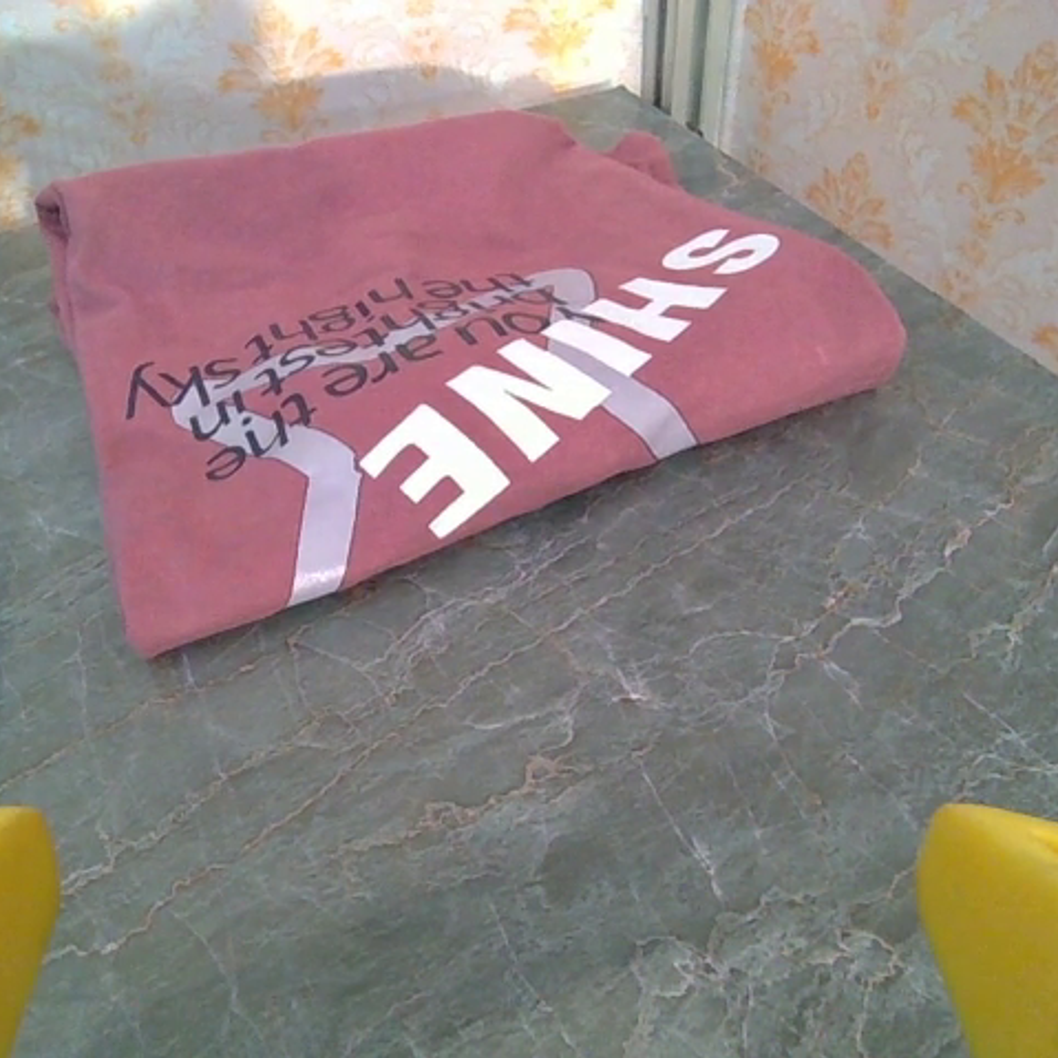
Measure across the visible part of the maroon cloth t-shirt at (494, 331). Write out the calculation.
Actual span ≈ 22.4 cm
Opposite edges: (91, 421), (844, 254)
Apparent span = √((844 - 91)² + (421 - 254)²) = 771 px
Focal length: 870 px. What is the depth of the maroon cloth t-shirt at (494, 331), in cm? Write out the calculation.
Depth = focal length × actual span / apparent span = 870 × 22.4 / 771 = 25.3 cm
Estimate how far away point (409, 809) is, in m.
0.179
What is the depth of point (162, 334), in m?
0.272
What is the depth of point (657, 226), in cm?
28.9
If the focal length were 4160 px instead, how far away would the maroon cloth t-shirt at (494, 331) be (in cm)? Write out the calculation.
Depth = focal length × actual span / apparent span = 4160 × 22.4 / 771 = 120.9 cm
